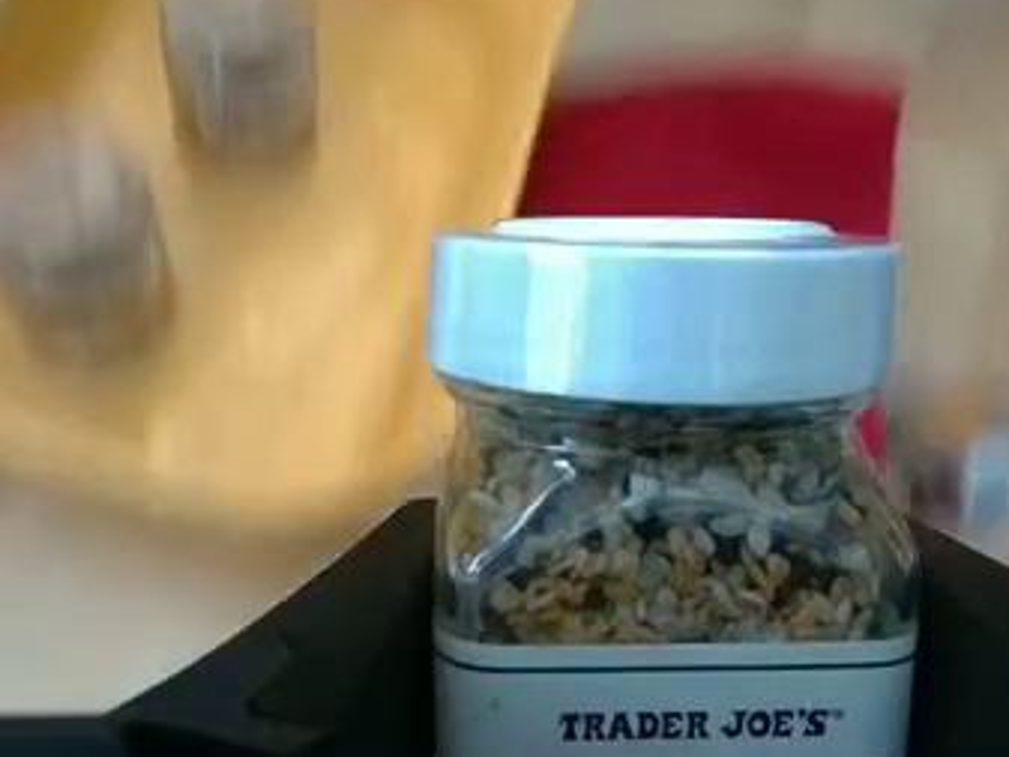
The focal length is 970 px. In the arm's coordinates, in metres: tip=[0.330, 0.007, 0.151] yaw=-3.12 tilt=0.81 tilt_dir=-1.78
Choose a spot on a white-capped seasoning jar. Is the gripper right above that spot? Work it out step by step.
White-capped seasoning jar: pixel (669, 555)
Where the gripper would land: (625, 552)
Offset right in the image ≈ -0.007 m, after correcting for the viewing angle (in raw pixels, the point is right of the landing spot)
Offset up in the image ≈ -0.009 m
Image right, in the arm's axes = (cos(yaw), sin(yaw)) = (cos(-3.12), sin(-3.12)) = (-1.000, -0.022)
Image up, in the arm's axes = (-sin(yaw), cos(yaw)) = (0.022, -1.000)
Move = offset right · image right + offset up · image up = -0.007 · (-1.000, -0.022) + (-0.009) · (0.022, -1.000) = (0.007, 0.009) m
New position = tip + move = (0.330, 0.007) + (0.007, 0.009) = (0.337, 0.016) m
Length of the move = √(0.007² + 0.009²) = 0.011 m
Lined up (within 0.02 m)? 0.011 < 0.02, so yes
